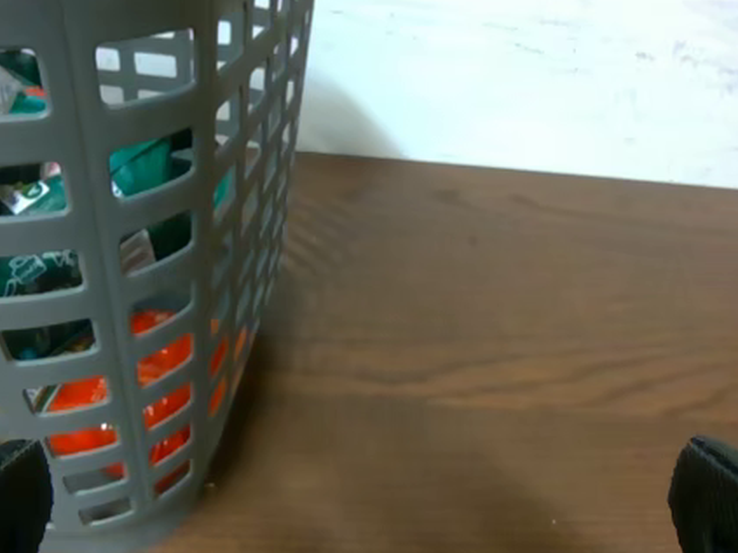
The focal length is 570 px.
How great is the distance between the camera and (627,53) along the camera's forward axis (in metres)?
0.557

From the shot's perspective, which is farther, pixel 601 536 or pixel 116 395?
pixel 601 536

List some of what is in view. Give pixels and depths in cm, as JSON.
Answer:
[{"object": "white wall", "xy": [599, 75], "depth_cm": 57.0}]

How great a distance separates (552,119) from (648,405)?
1.152 ft

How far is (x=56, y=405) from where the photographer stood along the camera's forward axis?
16.9 cm

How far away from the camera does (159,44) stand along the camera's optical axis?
34.3cm

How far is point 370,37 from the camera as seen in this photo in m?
0.552

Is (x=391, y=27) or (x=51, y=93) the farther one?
(x=391, y=27)

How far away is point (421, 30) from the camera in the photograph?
548 millimetres

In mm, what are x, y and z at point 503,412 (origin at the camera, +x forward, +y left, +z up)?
(330, -79, -80)

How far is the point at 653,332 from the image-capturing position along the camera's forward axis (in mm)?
405

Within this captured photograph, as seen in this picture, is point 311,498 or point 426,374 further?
point 426,374

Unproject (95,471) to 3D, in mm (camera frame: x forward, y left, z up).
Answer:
(192, 94, -67)

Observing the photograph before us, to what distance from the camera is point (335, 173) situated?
1.900ft

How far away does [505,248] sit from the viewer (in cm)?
48.5

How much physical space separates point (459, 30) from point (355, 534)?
46.9cm

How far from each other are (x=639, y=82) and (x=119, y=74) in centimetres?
48.9

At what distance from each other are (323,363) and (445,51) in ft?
1.184
